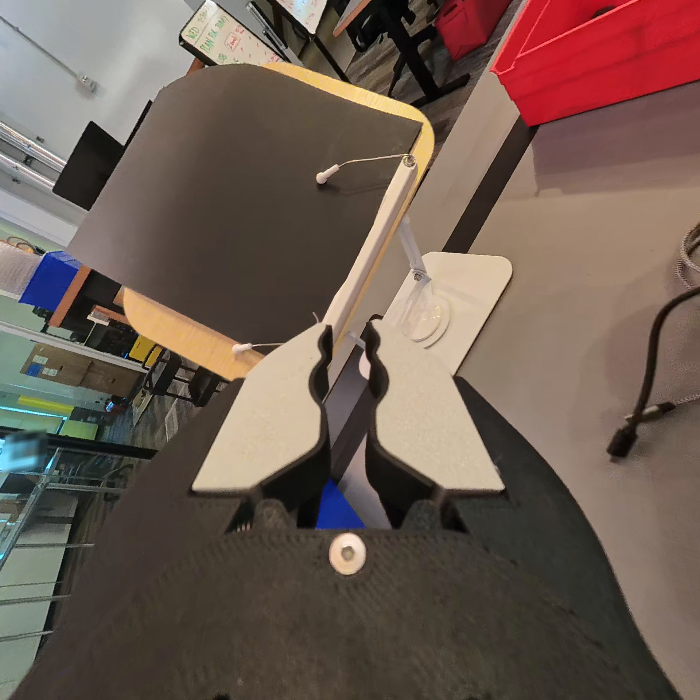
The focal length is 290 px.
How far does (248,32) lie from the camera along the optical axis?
1112mm

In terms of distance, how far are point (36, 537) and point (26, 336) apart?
3.301 metres

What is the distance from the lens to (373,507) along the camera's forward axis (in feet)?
1.209

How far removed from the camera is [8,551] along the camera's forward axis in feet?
8.688

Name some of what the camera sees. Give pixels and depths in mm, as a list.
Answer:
- tilted black board (246,189): 317 mm
- red bin (606,57): 309 mm
- black plug (621,447): 229 mm

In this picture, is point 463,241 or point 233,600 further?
point 463,241

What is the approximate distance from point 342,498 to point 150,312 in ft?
1.059

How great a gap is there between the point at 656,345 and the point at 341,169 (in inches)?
12.81

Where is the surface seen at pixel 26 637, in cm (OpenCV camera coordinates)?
(-354.6, 315.0, 321.8)

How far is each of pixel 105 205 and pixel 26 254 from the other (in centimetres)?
106.4

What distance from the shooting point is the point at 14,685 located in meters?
3.019

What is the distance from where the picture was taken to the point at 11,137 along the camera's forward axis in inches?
105.96

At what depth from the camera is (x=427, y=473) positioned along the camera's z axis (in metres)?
0.065

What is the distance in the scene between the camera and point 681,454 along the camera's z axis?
8.31 inches

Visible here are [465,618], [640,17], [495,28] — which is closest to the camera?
[465,618]

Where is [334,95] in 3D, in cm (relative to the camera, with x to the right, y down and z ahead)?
(-1.7, -27.6, 31.9)

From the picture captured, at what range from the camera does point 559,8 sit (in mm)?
393
